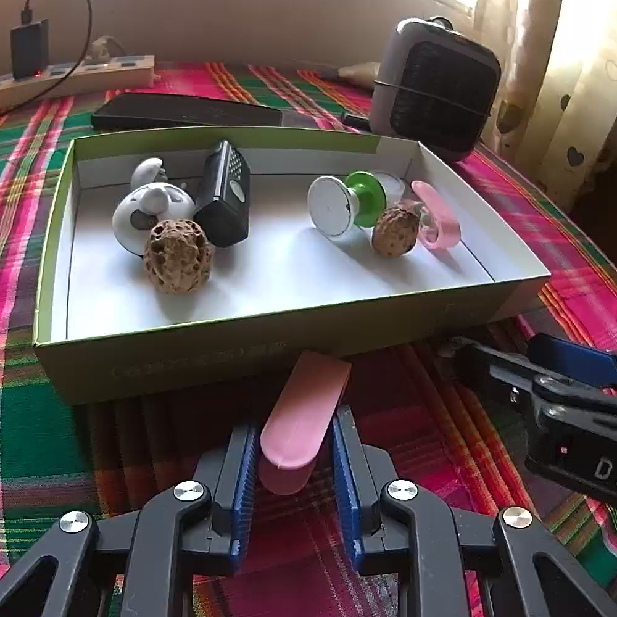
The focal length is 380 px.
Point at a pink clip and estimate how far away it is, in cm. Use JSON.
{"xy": [302, 426], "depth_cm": 10.9}
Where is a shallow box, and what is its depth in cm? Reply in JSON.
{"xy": [169, 358], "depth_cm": 11.3}
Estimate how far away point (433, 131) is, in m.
0.31
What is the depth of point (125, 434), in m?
0.12
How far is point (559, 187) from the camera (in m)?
0.74
